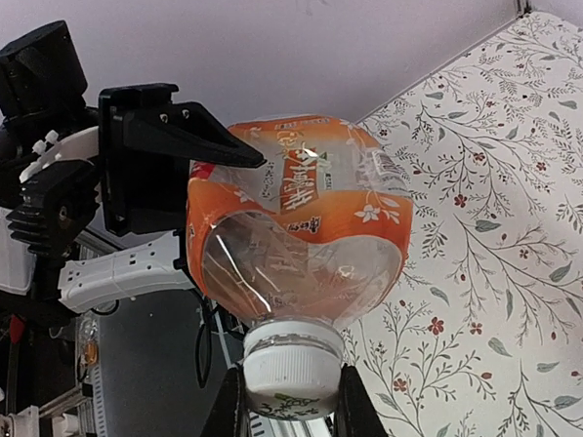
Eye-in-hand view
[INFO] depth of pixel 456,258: 36.0 centimetres
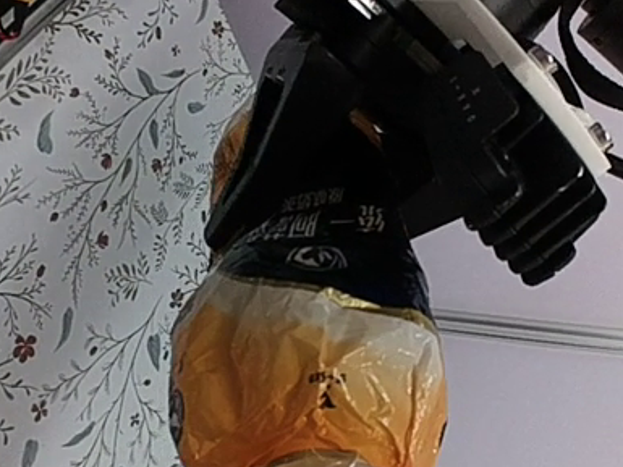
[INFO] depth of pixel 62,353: 34.3 centimetres
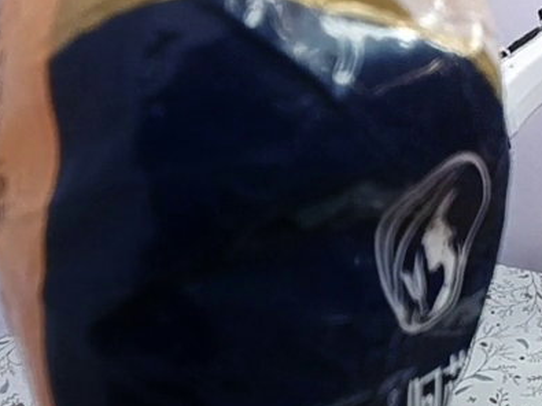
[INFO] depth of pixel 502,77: 35.1 centimetres
